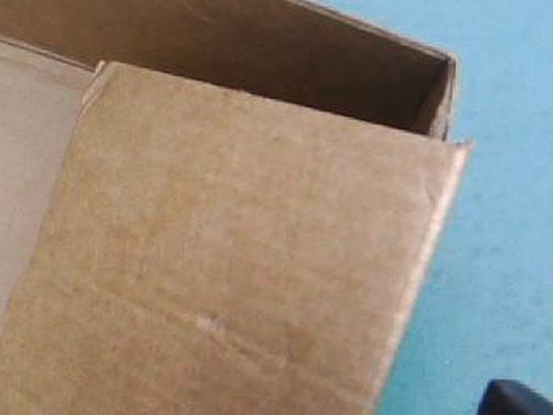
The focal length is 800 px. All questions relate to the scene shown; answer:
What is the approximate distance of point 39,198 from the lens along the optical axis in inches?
10.20

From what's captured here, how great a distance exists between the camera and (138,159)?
18.5 cm

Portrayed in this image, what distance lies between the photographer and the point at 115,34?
0.215 metres

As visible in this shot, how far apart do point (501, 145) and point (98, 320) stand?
141 mm

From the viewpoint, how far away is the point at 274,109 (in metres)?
0.165

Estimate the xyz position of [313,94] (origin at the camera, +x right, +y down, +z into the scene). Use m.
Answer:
(0.009, -0.028, 0.203)

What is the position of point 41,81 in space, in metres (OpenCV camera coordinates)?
(-0.078, -0.042, 0.261)

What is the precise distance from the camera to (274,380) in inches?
6.09

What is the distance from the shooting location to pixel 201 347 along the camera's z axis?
0.166 meters

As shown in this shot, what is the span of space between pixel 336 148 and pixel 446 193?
2.3 cm

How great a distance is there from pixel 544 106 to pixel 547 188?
2.6 centimetres

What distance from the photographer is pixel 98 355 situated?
0.182 m

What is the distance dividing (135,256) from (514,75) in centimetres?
14.2

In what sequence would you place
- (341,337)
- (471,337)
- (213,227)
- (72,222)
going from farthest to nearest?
1. (471,337)
2. (72,222)
3. (213,227)
4. (341,337)

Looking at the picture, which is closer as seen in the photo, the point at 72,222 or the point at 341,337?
the point at 341,337

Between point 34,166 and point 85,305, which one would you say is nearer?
point 85,305

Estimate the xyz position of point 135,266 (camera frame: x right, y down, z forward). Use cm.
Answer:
(-3.2, 1.3, 18.0)

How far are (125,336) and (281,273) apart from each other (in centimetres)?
4.3

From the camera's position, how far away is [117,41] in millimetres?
220

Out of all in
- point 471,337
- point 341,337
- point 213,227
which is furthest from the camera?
point 471,337

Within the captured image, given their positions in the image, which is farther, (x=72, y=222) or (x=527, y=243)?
(x=527, y=243)

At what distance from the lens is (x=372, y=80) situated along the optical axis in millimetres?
179

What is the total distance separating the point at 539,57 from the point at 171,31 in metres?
0.124
